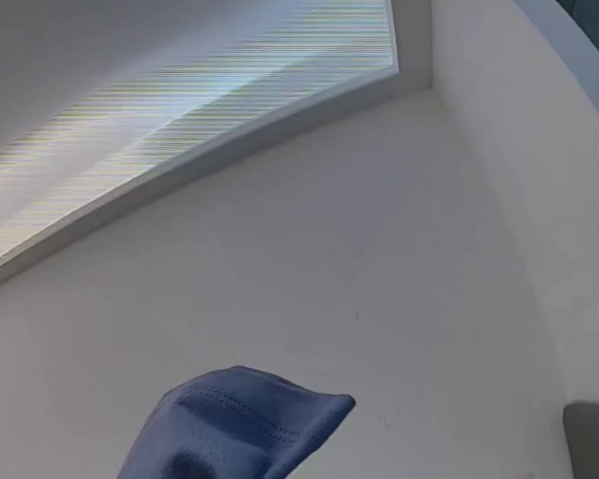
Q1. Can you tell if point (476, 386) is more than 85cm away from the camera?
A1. yes

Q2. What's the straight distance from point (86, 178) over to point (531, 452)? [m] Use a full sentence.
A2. The distance separating point (86, 178) and point (531, 452) is roughly 2.273m.

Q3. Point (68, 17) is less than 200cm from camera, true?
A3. yes

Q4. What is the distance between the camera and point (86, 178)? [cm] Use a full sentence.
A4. In camera coordinates, point (86, 178) has a depth of 197.9cm.

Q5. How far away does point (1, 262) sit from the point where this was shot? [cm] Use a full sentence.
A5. The camera is separated from point (1, 262) by 191.4cm.

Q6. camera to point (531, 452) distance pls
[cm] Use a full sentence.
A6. From the viewpoint of this photo, point (531, 452) is 127.1cm away.

